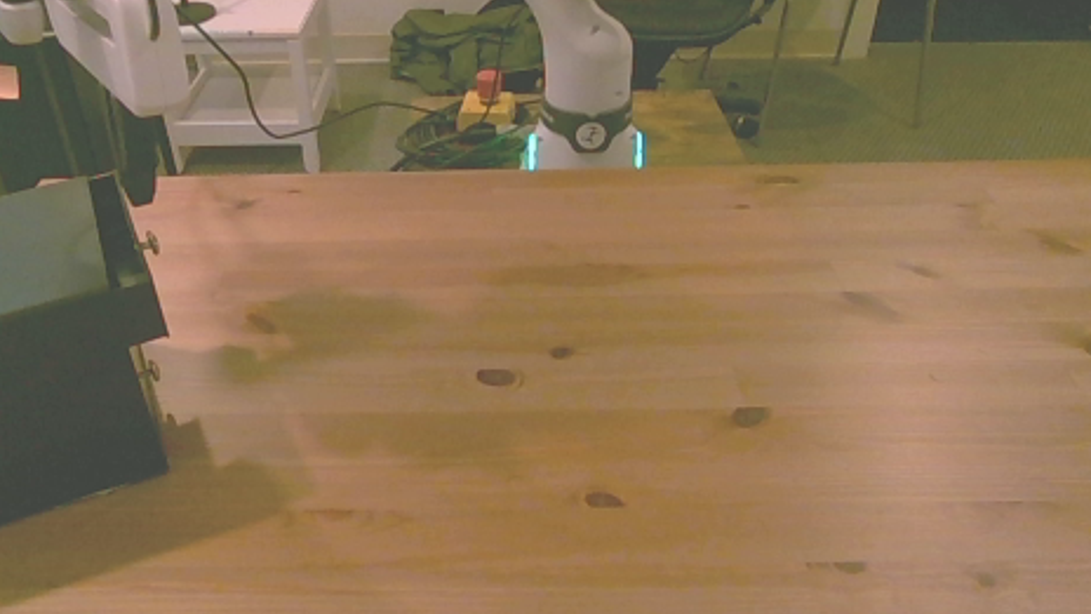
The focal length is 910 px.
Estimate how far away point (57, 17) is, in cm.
66.5
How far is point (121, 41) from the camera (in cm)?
53.4
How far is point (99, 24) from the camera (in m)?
0.576
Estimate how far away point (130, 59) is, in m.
0.536
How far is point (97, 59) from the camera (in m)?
0.594
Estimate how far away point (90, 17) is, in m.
0.592
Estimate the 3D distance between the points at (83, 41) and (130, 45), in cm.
10.3
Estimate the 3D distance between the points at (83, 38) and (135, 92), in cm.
10.2
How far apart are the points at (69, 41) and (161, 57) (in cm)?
15.0
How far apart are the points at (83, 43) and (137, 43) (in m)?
0.105
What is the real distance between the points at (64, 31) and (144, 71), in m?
0.158
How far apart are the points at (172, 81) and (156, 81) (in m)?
0.010
